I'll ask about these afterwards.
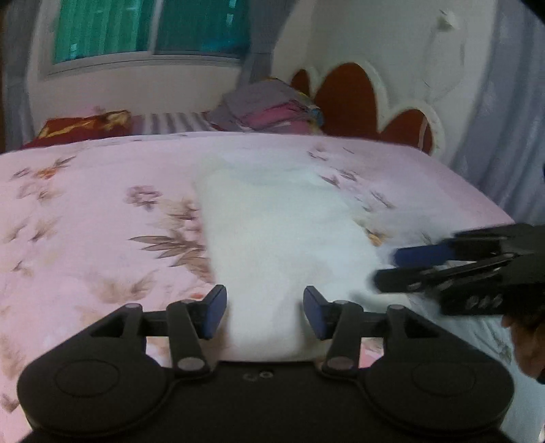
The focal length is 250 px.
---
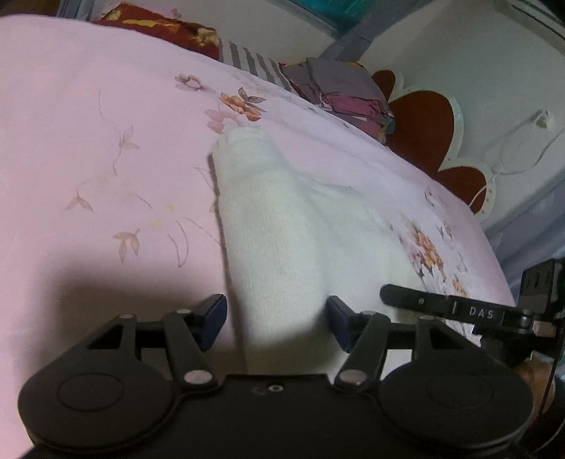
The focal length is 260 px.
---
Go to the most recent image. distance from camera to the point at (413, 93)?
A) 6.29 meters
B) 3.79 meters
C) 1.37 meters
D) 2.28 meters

C)

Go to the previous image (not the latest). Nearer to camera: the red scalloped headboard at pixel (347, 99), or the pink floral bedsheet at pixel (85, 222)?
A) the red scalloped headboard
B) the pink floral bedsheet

B)

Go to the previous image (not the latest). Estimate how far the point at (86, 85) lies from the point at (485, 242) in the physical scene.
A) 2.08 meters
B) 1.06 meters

A)

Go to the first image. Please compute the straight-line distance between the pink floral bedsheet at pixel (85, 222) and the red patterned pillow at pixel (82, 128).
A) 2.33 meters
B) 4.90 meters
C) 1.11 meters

C)

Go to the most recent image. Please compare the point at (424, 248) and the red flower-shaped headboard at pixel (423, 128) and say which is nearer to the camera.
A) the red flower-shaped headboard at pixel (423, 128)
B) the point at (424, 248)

B)

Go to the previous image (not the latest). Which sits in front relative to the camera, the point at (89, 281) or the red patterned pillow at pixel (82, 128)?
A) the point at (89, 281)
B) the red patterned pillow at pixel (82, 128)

A)

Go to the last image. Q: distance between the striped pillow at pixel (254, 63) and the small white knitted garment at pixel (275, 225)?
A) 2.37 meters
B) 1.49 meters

B)

